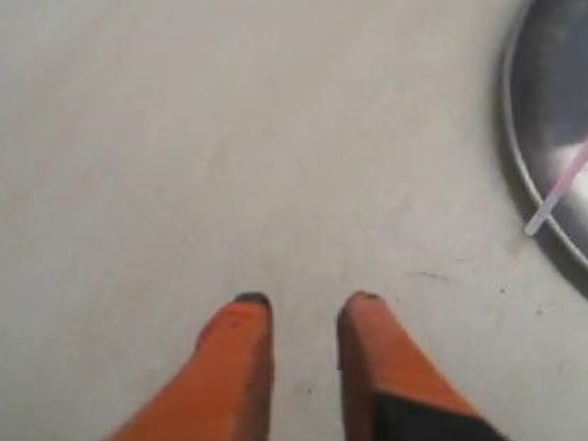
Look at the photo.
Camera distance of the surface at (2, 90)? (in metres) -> 0.393
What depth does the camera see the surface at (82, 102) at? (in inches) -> 15.2
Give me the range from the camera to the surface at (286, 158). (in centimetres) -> 36.2
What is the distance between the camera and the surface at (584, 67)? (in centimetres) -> 36.3
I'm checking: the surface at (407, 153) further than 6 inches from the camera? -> Yes.
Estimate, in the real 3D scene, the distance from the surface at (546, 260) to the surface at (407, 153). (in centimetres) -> 8.4
